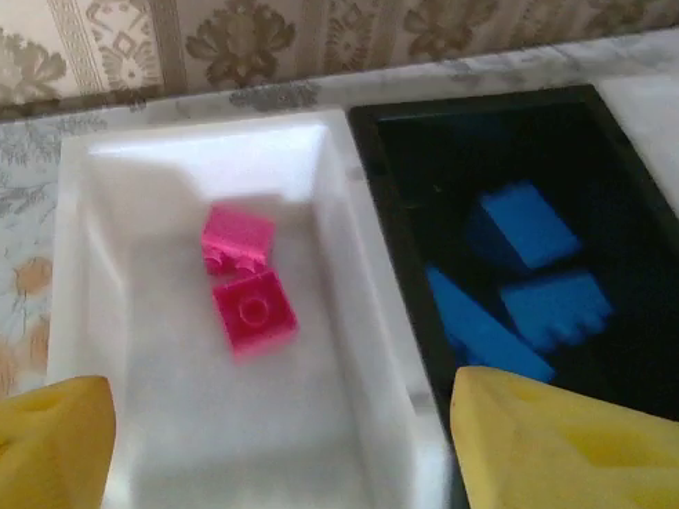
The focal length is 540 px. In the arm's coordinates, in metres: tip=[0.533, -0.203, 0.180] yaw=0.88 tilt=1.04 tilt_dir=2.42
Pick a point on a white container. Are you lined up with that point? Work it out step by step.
White container: at (87, 284)
Spot straight below the gripper: (263, 492)
Offset right in the image ≈ -0.067 m
Offset up in the image ≈ 0.062 m
Image right, in the arm's axes = (cos(yaw), sin(yaw)) = (cos(0.88), sin(0.88)) = (0.637, 0.771)
Image up, in the arm's axes = (-sin(yaw), cos(yaw)) = (-0.771, 0.637)
Move = offset right · image right + offset up · image up = -0.067 · (0.637, 0.771) + 0.062 · (-0.771, 0.637) = (-0.090, -0.012) m
Target = tip + move = (0.533, -0.203) + (-0.090, -0.012) = (0.443, -0.215) m
Distance to move = √((-0.090)² + (-0.012)²) = 0.091 m
Lined up (within 0.02 m)? 0.091 ≥ 0.02, so no
